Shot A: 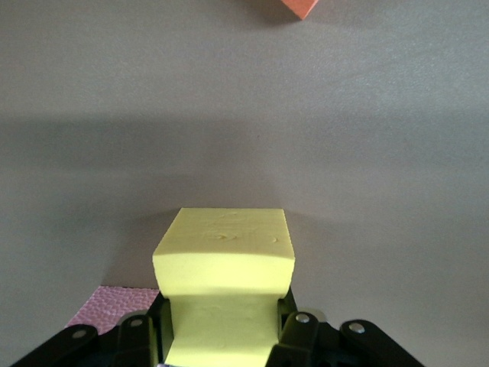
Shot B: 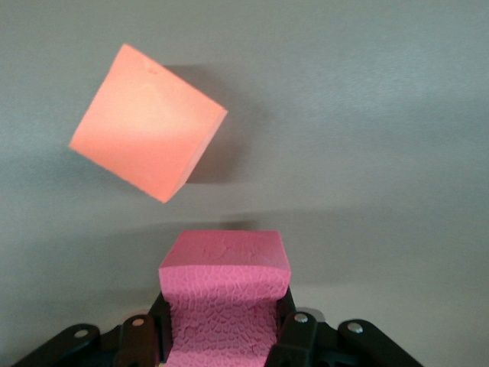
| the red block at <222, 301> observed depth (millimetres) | 133 |
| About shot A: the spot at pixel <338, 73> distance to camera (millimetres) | 160 |
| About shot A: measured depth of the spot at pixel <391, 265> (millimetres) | 188 |
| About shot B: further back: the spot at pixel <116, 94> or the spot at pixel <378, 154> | spot at pixel <378, 154> |
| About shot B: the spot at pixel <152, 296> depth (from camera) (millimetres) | 232 |
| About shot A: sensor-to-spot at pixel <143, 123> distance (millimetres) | 169 |
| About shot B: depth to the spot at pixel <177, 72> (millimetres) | 206 |
